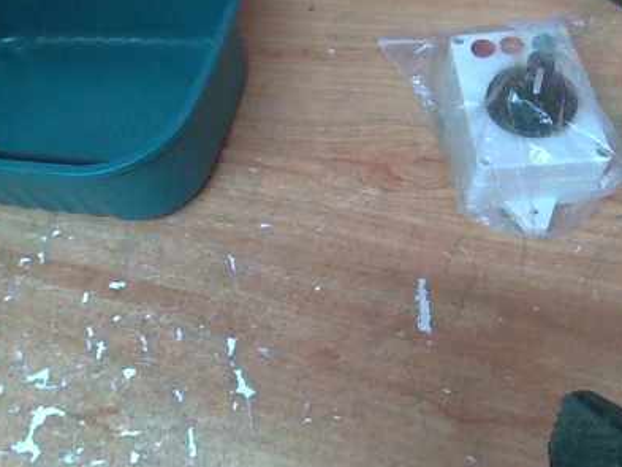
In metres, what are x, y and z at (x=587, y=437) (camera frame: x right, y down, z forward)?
(0.038, 0.028, 0.089)

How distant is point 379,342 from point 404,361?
0.045ft

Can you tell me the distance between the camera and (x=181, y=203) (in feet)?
1.067

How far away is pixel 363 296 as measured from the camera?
293 mm

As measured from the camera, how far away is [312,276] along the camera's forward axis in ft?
0.993

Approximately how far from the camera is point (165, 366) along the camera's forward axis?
290 millimetres

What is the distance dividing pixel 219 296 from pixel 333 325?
59 millimetres

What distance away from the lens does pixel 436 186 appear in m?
0.318

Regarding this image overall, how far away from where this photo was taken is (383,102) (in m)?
0.351

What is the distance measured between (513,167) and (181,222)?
0.169 metres

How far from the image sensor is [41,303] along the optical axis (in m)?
0.317

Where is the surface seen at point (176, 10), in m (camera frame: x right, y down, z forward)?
(-0.085, -0.141, 0.378)

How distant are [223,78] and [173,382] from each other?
0.509 feet

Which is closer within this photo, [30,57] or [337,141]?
[337,141]

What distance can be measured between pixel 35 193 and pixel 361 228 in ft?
0.567

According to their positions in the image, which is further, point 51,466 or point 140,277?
point 140,277

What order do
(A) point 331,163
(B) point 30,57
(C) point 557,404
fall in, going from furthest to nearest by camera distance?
1. (B) point 30,57
2. (A) point 331,163
3. (C) point 557,404

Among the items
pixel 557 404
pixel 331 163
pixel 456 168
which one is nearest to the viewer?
pixel 557 404

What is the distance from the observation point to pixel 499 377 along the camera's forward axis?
0.875 ft

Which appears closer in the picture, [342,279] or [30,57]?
[342,279]

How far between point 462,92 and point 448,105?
0.040ft

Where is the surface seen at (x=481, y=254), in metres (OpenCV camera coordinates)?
(0.079, 0.009, 0.296)

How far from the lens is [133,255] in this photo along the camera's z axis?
12.75 inches
